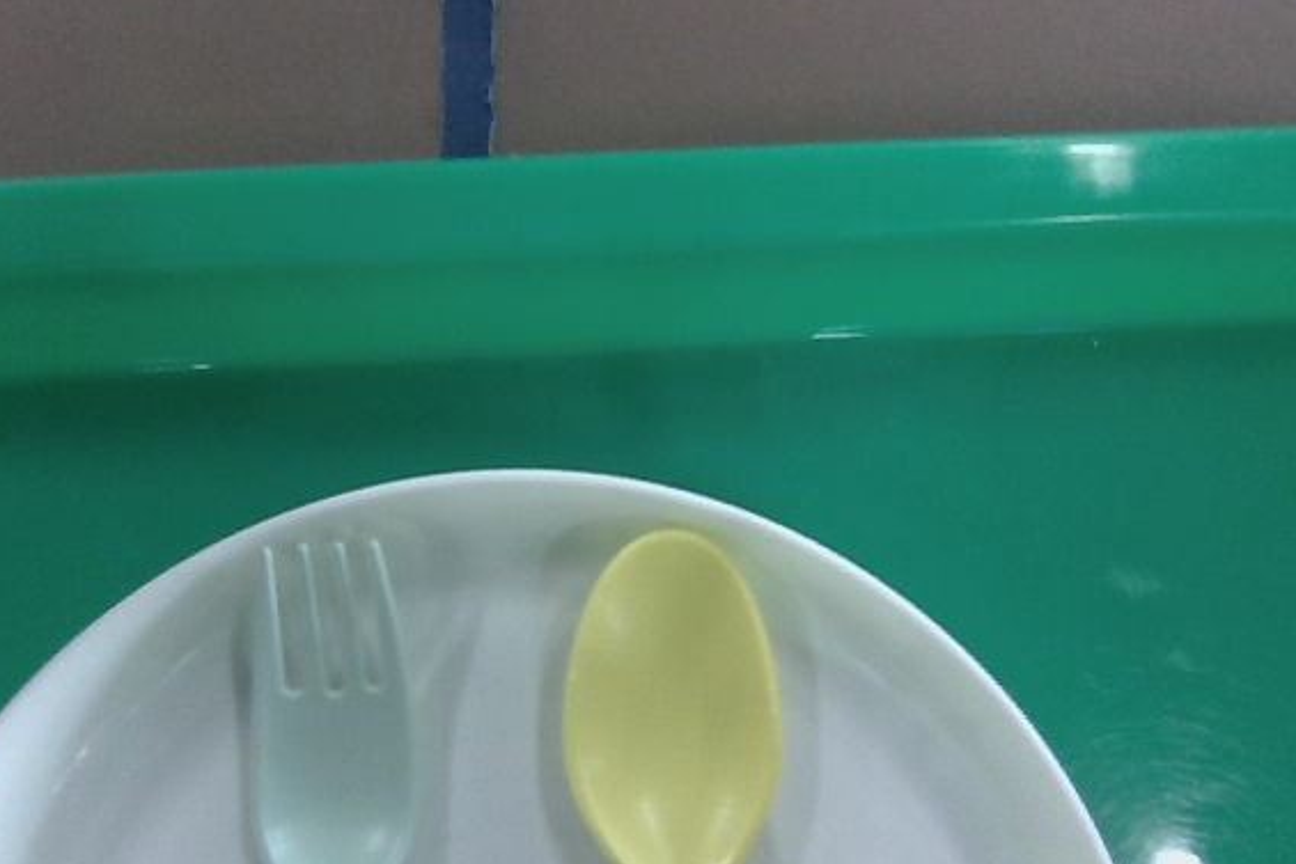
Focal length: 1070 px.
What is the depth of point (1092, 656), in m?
0.177
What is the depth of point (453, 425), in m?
0.176
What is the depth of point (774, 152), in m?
0.150
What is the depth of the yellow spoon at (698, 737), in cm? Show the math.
Real size ≈ 3.3 cm
Edges: (563, 737), (783, 737)
Size in the image = 783 - 563 = 220 px
Distance from the camera = focal length × real size / size in the image = 1070 × 3.3 / 220 = 16.1 cm
